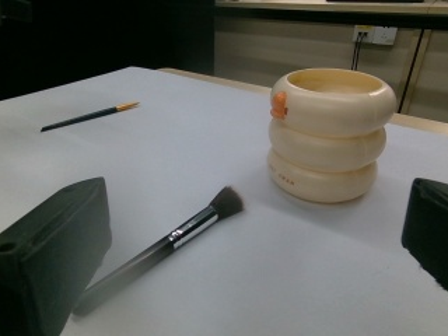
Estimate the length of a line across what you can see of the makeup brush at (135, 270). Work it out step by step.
True size ≈ 14.2 cm
Edges: (76, 314), (237, 195)
Size in pixels = √((237 − 76)² + (314 − 195)²) = 200 px
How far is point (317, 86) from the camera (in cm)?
29.8
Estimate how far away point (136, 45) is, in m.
1.223
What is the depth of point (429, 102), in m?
1.333
